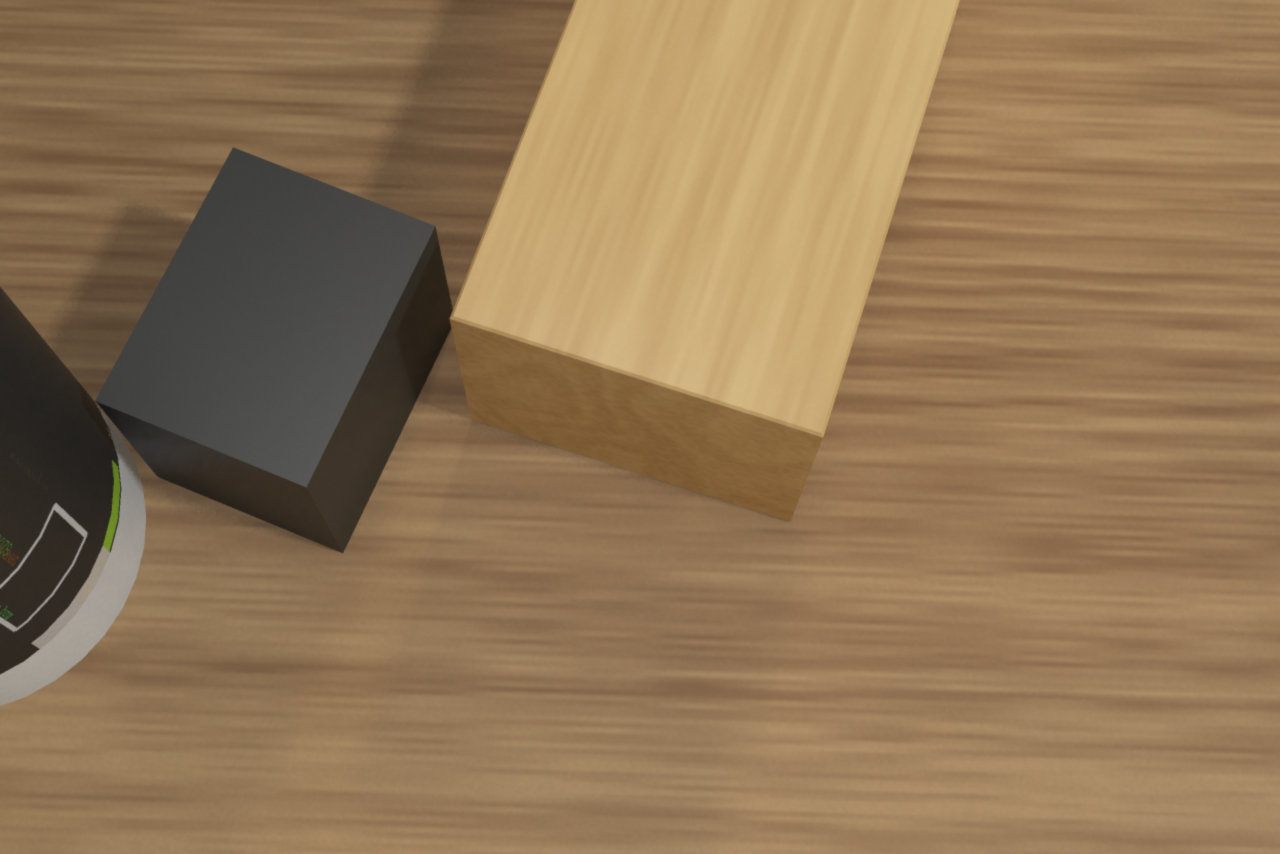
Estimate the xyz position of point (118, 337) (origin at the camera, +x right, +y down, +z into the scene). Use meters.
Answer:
(-0.082, -0.014, 0.277)

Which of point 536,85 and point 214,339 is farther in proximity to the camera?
point 536,85

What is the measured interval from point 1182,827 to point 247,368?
149 mm

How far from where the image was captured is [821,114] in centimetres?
24.5

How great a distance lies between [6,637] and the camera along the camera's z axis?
0.235 meters

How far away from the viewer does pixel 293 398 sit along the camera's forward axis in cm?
23.7

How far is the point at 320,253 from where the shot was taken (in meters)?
0.244

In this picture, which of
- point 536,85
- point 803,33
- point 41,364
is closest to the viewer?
point 41,364

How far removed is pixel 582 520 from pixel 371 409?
0.039 m

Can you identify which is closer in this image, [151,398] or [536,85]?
[151,398]

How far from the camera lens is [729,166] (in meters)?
0.242

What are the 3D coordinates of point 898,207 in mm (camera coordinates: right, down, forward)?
(42, -36, 287)

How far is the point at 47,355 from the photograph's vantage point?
22.8cm

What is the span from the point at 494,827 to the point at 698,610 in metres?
0.044

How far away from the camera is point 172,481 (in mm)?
268

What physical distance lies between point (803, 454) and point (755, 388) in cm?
1.3

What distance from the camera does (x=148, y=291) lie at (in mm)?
280
